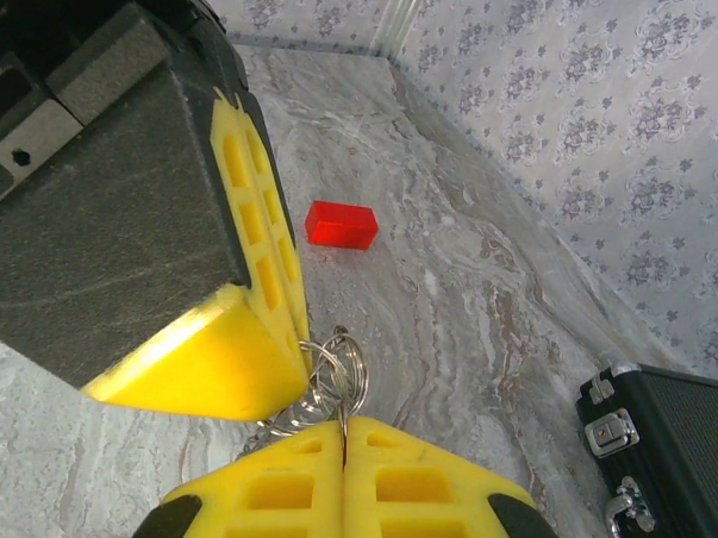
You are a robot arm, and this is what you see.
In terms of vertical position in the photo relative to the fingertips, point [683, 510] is further down.
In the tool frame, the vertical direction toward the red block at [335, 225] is down.
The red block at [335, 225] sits 332 mm from the gripper's fingertips.
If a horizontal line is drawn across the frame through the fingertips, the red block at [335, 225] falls above it.
